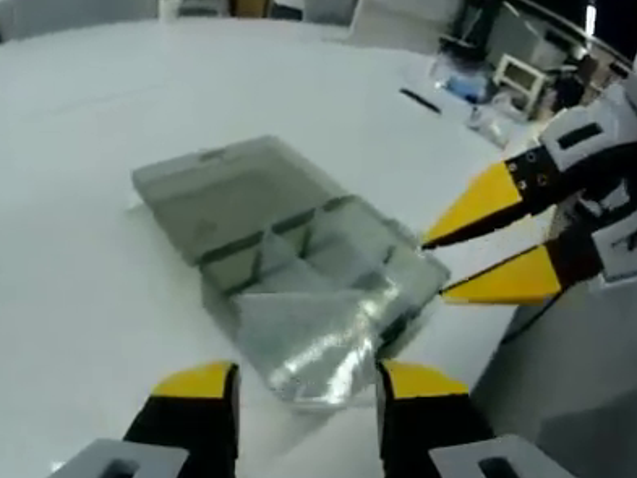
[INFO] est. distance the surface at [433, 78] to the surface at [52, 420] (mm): 1208
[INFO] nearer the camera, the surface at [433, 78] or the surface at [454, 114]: surface at [454, 114]
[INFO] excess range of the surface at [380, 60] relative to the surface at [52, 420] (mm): 863
